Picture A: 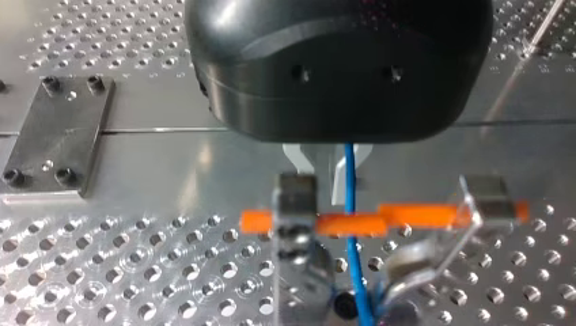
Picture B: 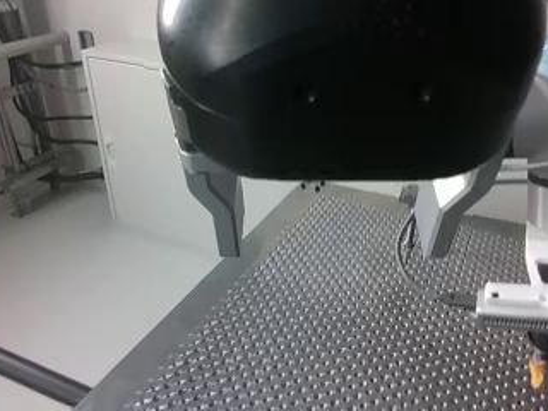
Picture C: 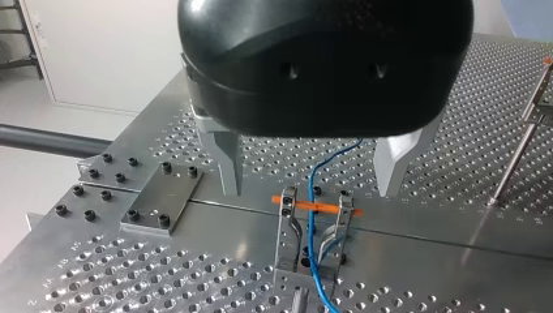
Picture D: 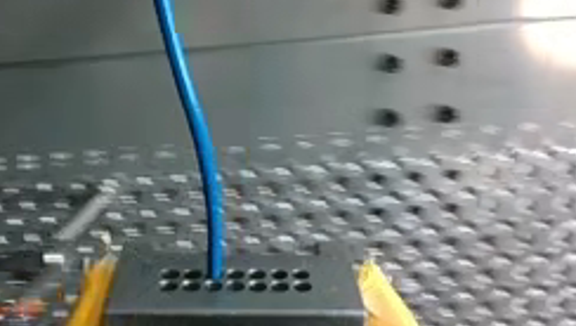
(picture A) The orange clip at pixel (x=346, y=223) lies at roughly 0.06 m from the camera.
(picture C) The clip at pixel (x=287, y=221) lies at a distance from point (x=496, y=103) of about 0.59 m.
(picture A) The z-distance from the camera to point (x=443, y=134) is 0.28 m.
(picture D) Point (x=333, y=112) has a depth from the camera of 0.40 m.
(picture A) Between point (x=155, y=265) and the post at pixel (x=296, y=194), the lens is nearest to the post at pixel (x=296, y=194).
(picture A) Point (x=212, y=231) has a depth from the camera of 0.24 m.
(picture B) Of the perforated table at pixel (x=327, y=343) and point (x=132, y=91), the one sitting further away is point (x=132, y=91).
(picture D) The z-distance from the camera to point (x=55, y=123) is 0.40 m.
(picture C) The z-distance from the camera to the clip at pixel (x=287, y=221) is 0.18 m.
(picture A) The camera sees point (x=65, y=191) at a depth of 0.24 m.
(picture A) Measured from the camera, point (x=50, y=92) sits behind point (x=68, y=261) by 0.06 m.
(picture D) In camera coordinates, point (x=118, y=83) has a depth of 0.39 m.
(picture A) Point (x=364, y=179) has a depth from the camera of 0.26 m.
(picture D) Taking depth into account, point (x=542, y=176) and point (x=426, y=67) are 0.09 m apart.
